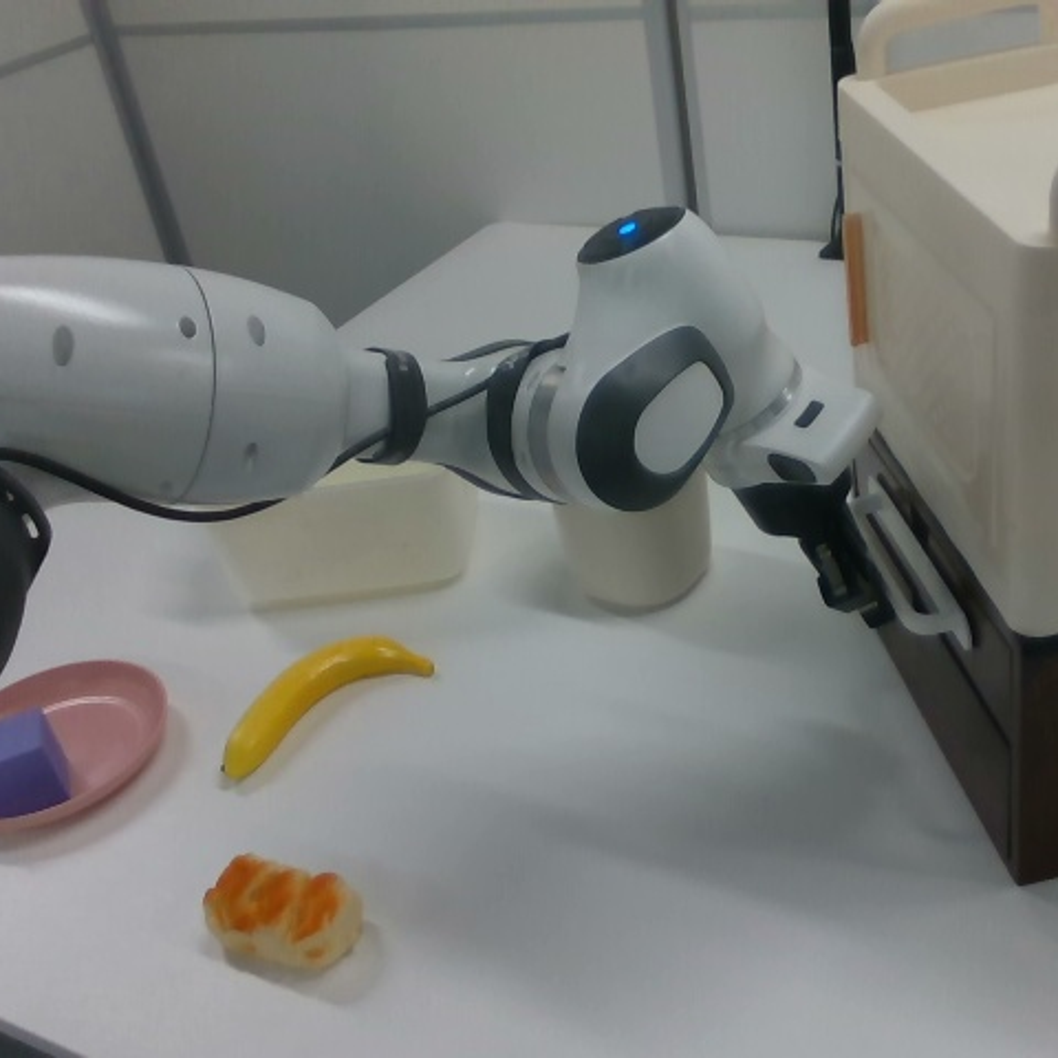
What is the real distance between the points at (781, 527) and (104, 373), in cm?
45.5
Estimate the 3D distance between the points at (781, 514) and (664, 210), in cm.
21.2
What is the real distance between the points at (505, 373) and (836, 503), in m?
0.23
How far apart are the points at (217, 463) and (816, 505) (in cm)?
40.6
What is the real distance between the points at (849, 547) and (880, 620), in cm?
7.7
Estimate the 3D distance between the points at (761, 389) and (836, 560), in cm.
14.1
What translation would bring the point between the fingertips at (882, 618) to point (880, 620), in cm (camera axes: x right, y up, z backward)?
-0.4, 0.0, 1.6
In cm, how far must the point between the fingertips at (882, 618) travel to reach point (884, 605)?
1.9
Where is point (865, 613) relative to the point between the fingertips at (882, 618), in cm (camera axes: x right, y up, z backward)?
-1.6, 0.5, 2.1
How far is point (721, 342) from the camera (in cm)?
78.1
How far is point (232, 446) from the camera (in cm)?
58.6
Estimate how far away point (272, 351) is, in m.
0.59
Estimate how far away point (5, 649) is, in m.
0.52
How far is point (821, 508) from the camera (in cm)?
86.6
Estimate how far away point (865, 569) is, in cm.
92.5
